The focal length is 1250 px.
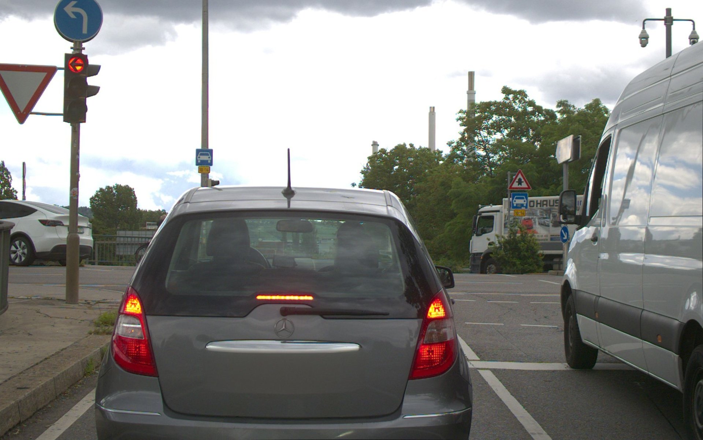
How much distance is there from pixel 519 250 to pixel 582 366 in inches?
1348

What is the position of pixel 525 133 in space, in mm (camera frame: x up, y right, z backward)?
(4746, 10317, -73239)

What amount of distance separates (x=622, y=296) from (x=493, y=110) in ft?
219

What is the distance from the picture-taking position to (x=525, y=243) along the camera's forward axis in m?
45.0

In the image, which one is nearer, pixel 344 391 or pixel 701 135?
pixel 344 391

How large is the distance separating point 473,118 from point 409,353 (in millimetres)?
72122

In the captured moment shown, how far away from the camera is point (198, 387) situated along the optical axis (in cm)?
549

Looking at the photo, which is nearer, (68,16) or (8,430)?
(8,430)

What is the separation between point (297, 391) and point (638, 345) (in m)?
4.18

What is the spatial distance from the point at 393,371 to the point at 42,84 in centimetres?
1103

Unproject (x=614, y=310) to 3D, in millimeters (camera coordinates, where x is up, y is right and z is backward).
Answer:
(-745, 2113, -9979)

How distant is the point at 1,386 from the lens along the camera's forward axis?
8711 millimetres

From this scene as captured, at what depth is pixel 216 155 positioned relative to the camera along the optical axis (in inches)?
1729

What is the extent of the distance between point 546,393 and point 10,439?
4.45 m

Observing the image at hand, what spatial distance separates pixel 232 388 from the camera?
5.51 m

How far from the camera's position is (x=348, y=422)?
5.43m

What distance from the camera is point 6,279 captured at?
39.7 feet

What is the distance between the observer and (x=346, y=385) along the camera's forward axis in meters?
5.34

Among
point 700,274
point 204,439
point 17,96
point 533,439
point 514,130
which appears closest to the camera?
point 204,439

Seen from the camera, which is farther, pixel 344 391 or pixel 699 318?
pixel 699 318

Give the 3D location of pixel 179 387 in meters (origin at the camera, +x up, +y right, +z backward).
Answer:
(-0.75, -0.74, -5.51)

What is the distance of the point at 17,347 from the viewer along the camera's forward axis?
436 inches

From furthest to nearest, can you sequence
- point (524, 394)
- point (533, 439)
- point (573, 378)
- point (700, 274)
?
point (573, 378), point (524, 394), point (533, 439), point (700, 274)
